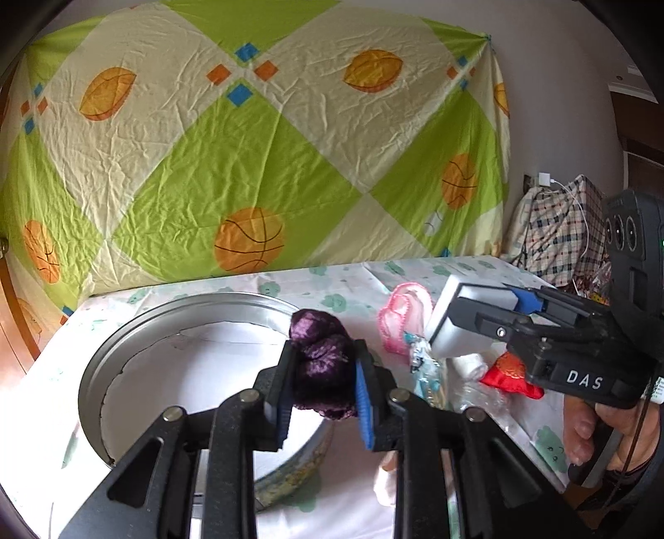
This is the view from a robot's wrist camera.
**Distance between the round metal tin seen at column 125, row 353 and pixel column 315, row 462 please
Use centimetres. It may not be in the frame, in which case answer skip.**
Somewhere around 26.4 centimetres.

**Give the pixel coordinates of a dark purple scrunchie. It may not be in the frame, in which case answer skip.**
column 322, row 365

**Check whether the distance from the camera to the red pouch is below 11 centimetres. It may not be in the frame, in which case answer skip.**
no

